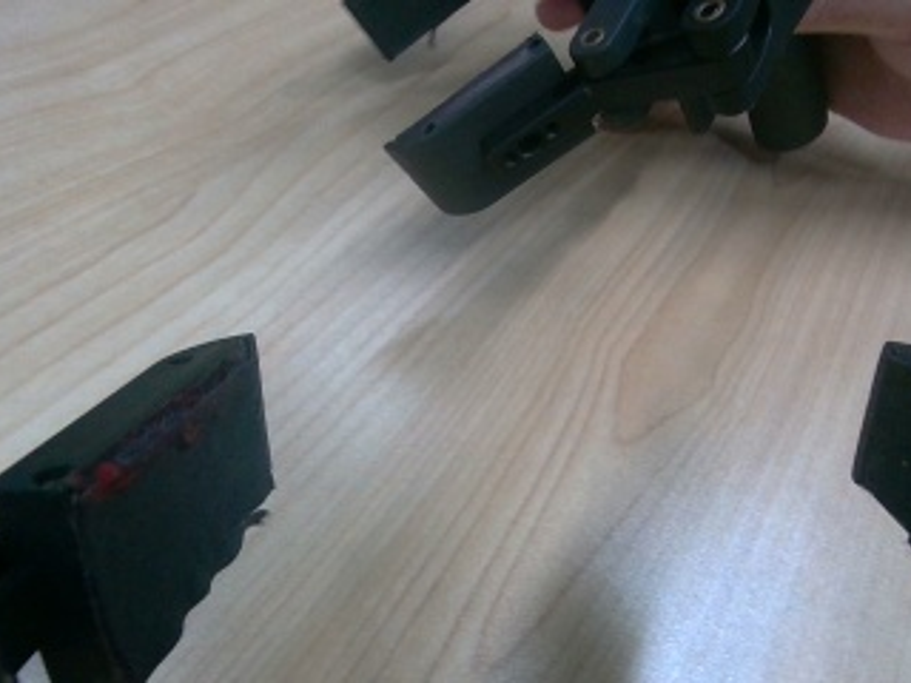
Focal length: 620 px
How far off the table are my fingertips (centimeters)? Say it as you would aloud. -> Three centimetres.
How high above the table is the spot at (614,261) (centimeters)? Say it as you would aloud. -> Zero centimetres.
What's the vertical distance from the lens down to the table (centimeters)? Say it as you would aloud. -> Thirteen centimetres.
